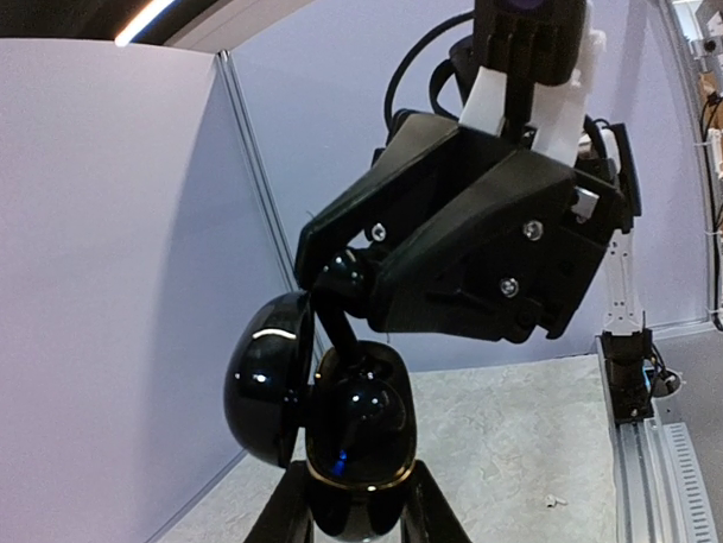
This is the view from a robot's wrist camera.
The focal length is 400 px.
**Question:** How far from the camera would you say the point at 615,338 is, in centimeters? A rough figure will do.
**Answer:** It's about 55 centimeters away.

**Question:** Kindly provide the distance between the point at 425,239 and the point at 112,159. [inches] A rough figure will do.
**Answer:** I get 31 inches.

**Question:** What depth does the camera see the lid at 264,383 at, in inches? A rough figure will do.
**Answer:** That's 3 inches.

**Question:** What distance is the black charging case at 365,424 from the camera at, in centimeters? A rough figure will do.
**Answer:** 7 centimeters.

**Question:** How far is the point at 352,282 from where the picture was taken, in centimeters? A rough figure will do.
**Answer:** The depth is 9 centimeters.

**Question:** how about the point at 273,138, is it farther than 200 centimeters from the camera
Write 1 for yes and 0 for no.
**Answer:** 0

